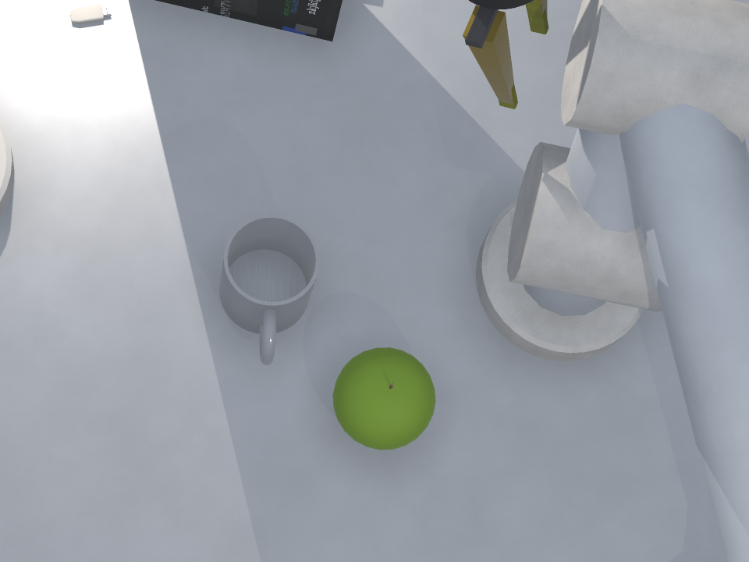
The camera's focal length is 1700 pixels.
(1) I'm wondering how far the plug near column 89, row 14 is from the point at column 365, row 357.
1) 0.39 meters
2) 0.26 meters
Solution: 1
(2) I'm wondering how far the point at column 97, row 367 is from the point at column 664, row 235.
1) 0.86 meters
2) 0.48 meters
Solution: 2
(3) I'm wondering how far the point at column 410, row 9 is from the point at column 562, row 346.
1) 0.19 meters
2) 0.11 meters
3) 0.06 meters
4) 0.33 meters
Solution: 4
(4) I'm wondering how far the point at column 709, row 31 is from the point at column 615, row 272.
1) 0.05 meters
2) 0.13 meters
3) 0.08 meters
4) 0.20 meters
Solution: 4
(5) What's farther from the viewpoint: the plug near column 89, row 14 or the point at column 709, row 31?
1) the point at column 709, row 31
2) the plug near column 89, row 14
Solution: 2
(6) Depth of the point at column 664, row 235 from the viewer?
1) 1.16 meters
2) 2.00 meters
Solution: 1
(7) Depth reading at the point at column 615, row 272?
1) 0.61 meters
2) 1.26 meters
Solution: 2
